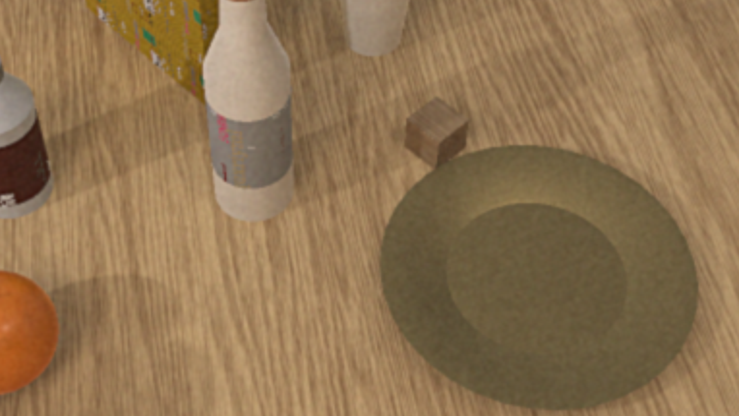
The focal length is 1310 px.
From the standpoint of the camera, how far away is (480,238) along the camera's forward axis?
981mm

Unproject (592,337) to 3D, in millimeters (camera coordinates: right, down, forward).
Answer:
(157, 90, 933)

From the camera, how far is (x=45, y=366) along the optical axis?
0.882m

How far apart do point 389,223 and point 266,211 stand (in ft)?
0.306

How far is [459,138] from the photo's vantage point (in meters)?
1.019

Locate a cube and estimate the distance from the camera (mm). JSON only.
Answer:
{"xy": [436, 132], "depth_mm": 1003}

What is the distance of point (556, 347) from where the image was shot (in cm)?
92.7

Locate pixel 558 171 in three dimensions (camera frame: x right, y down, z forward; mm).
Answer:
(145, -29, 1012)

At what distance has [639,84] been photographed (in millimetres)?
1086

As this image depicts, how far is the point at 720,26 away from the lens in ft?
3.706

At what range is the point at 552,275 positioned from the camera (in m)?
0.963

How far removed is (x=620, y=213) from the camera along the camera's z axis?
3.251 ft
